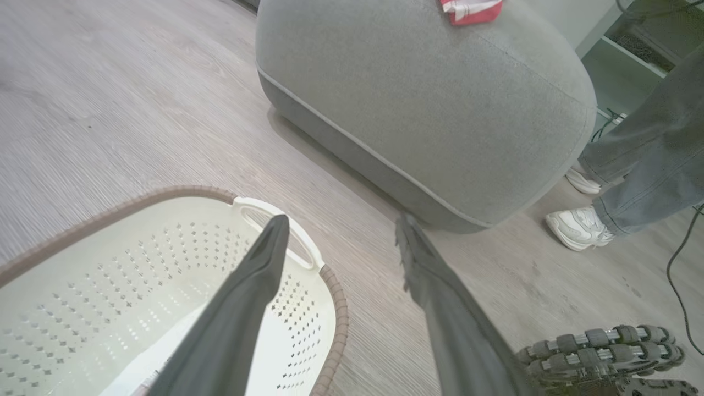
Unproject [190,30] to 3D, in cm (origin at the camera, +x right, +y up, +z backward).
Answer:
(-47.3, 47.3, -78.4)

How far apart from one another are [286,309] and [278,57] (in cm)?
43.1

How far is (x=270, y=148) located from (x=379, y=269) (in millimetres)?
336

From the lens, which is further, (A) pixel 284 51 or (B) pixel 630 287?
(B) pixel 630 287

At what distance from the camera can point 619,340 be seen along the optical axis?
0.31 m

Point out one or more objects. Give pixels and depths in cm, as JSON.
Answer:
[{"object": "basket", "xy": [110, 275], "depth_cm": 25.2}, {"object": "seat", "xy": [418, 110], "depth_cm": 41.3}]

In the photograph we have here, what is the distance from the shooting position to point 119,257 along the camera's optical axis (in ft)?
0.83

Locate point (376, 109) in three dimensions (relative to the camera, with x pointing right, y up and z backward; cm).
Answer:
(4.5, 13.1, -44.5)

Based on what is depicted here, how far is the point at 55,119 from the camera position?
17.25 inches

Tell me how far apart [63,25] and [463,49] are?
2.989 ft

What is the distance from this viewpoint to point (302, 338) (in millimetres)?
302

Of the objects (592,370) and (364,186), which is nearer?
(592,370)

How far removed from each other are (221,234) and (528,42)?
0.45m

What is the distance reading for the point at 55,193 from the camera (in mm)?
365

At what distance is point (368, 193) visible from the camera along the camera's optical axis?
0.59 metres

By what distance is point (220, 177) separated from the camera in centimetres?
48.2

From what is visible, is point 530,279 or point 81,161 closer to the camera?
point 81,161

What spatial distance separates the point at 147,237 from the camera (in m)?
0.27
